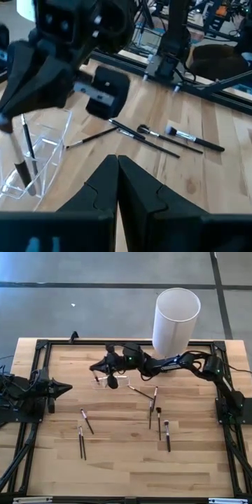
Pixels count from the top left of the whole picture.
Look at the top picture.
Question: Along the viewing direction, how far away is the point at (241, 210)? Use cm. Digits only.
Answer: 43.1

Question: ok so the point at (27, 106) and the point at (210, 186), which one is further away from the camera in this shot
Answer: point at (210, 186)

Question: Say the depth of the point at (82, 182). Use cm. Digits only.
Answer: 37.7

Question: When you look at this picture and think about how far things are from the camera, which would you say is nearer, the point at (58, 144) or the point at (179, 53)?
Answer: point at (58, 144)

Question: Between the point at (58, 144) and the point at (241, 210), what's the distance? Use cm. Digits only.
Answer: 35.7

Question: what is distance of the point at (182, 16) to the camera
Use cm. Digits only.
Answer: 59.5

